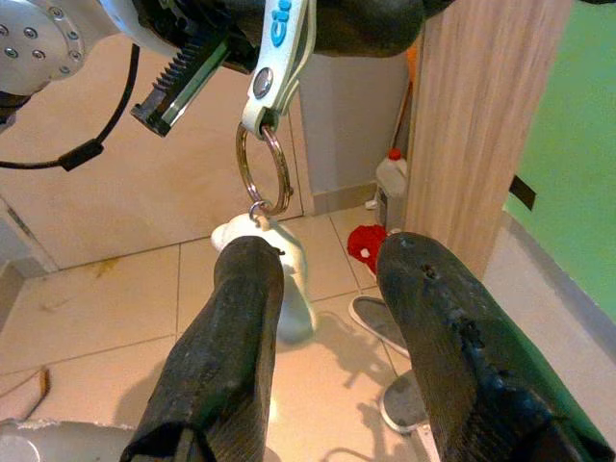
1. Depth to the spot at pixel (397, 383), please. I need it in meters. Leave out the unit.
0.866
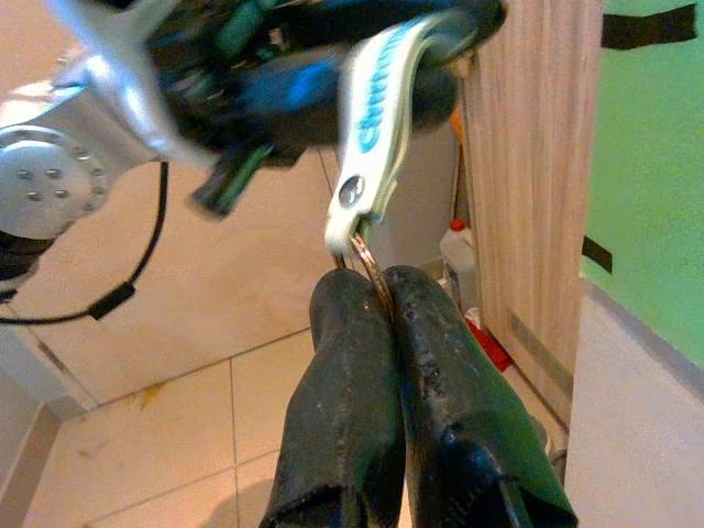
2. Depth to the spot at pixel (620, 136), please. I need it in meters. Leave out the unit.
0.278
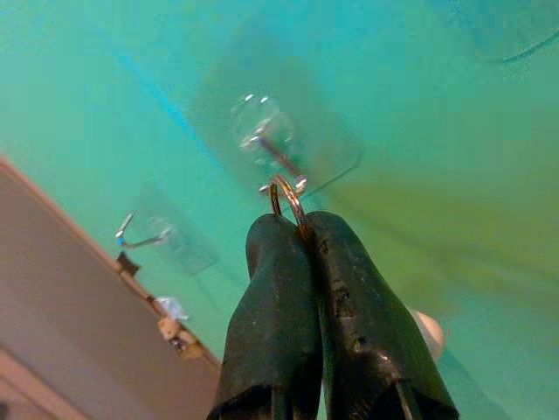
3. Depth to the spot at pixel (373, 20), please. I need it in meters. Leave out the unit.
0.094
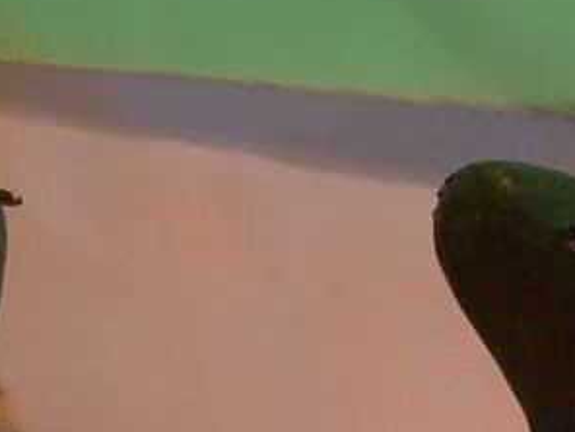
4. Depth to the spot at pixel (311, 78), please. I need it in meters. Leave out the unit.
0.268
